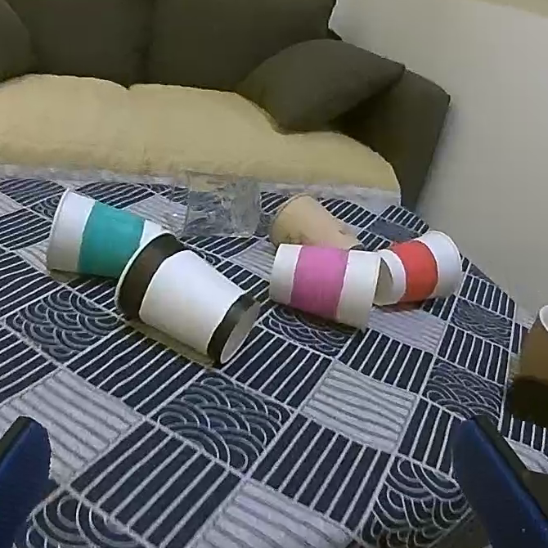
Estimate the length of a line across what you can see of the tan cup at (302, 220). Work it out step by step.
Physical span: about 7.4 cm
Edges: (275, 218), (346, 224)
Span in pixels = sqrt((346 - 275)^2 + (224 - 218)^2) = 71 px
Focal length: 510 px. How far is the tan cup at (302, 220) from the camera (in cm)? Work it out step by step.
Depth = focal length * physical span / span in pixels = 510 * 7.4 / 71 = 53.2 cm
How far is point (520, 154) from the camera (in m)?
0.891
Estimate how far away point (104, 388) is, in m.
0.328
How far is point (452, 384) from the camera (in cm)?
41.0
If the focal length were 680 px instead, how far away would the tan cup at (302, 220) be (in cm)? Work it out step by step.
Depth = focal length * physical span / span in pixels = 680 * 7.4 / 71 = 70.9 cm
